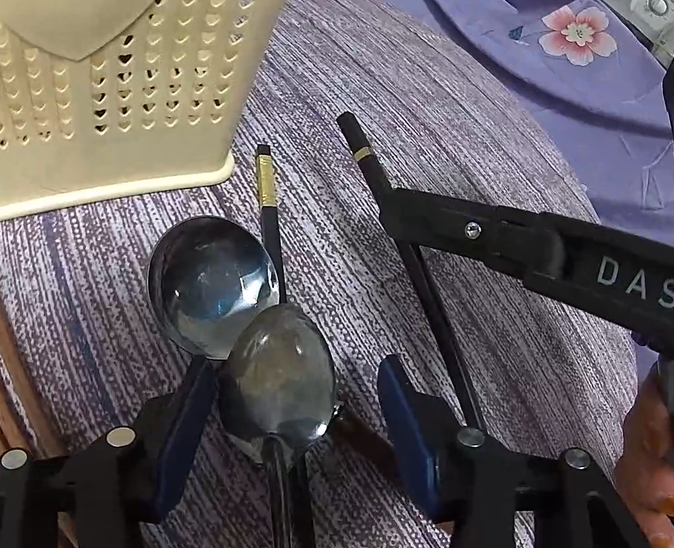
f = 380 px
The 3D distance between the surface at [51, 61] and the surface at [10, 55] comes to 1.4cm.
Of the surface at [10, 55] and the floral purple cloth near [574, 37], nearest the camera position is the surface at [10, 55].
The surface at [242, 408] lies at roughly 10.3cm from the camera.
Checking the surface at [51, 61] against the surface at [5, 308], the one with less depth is the surface at [51, 61].
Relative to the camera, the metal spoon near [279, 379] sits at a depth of 10.4cm.
